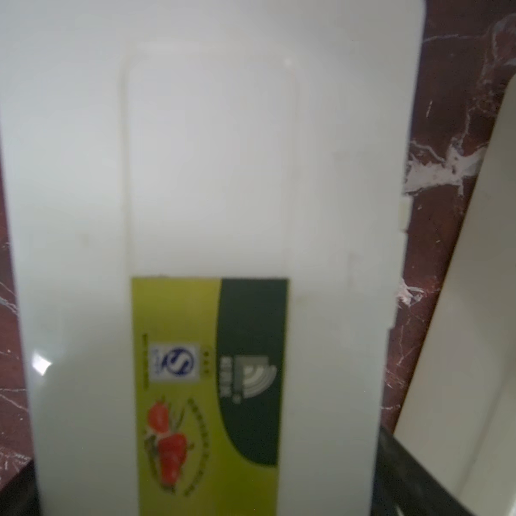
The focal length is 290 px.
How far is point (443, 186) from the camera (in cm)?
16.6
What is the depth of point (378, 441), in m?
0.071
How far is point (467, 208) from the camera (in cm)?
16.8
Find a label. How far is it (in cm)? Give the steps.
Position in the image: (210, 327)
Edges: (136, 396), (281, 396)
Span in the image = 281 - 136 = 145 px
Physical span ≈ 2.9 cm
Distance = focal length * physical span / span in the image = 290 * 2.9 / 145 = 5.8 cm
